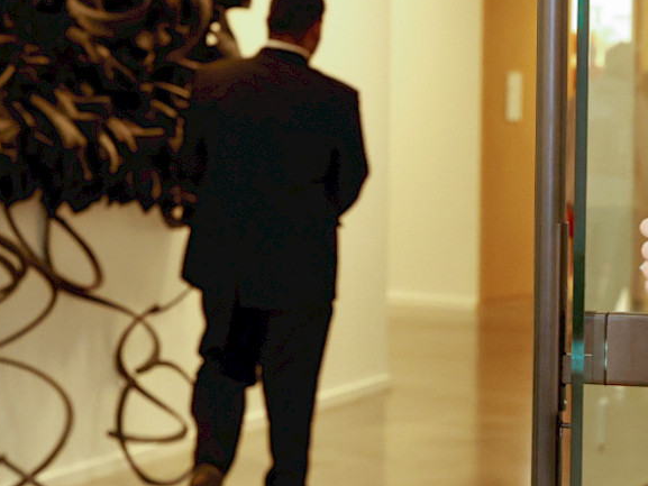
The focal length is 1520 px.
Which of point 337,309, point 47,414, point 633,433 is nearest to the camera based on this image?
point 633,433

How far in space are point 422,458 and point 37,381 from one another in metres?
1.35

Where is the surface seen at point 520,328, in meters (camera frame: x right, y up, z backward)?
(1.23, -0.54, -9.55)

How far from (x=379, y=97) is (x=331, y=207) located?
2835mm

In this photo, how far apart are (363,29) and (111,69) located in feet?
7.14

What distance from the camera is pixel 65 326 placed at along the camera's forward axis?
5.31m

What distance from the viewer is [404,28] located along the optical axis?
1031 cm

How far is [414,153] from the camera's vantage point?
10.6 meters

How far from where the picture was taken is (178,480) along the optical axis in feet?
15.2

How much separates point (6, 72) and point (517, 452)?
2246 millimetres

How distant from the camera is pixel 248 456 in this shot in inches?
223

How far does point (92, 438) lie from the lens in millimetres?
5473

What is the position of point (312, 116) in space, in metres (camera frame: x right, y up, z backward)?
(-0.03, 0.35, -4.30)

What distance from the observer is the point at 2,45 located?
4591 mm

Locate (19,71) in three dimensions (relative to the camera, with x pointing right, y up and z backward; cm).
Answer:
(-88, 50, -467)

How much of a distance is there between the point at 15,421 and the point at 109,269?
65 centimetres

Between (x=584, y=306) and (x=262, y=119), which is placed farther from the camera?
(x=262, y=119)

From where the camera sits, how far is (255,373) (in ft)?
15.0

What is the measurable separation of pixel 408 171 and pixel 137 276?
5229mm

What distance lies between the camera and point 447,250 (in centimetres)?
1071

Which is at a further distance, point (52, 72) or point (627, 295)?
point (52, 72)

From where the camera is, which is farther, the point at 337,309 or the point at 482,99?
the point at 482,99

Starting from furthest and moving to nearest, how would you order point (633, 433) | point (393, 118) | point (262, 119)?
point (393, 118) → point (262, 119) → point (633, 433)
